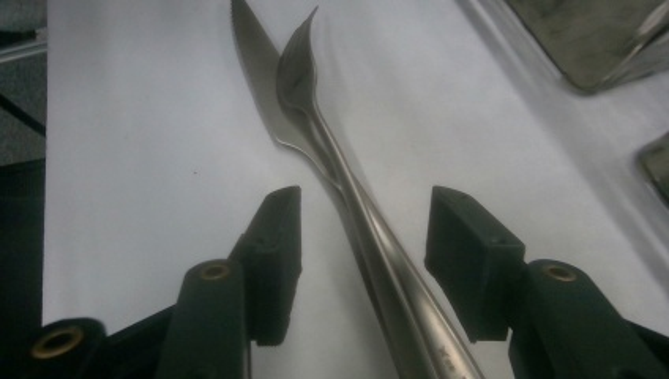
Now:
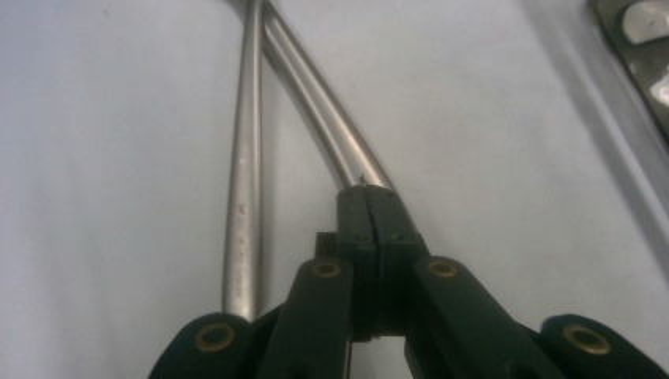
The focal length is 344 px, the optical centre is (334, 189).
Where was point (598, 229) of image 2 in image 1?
out of view
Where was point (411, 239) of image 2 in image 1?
on the gripper
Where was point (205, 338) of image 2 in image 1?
on the gripper
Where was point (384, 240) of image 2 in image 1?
on the gripper
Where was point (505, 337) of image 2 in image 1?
on the gripper
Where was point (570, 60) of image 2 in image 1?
[631, 218]
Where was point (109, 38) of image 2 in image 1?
[196, 199]
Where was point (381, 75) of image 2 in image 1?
hidden
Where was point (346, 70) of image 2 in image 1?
[417, 230]
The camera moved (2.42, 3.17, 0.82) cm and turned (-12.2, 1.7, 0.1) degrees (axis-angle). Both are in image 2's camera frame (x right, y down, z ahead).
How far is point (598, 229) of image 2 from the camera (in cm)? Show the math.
Match in image 1: out of view, so can't triangulate
Depth ≈ 12.0 cm
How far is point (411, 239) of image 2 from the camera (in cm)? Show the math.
Match in image 1: it moves with the camera, so can't triangulate
Depth ≈ 7.3 cm
